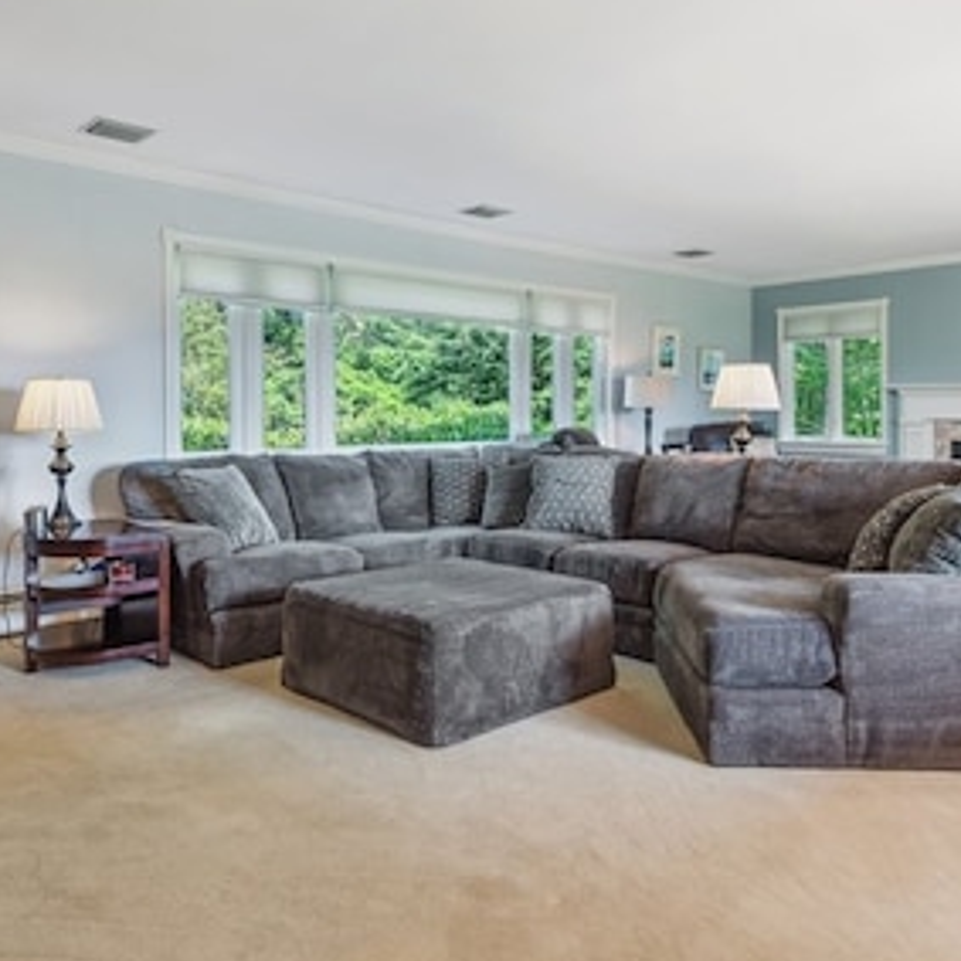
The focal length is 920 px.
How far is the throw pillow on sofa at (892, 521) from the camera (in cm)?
319.9
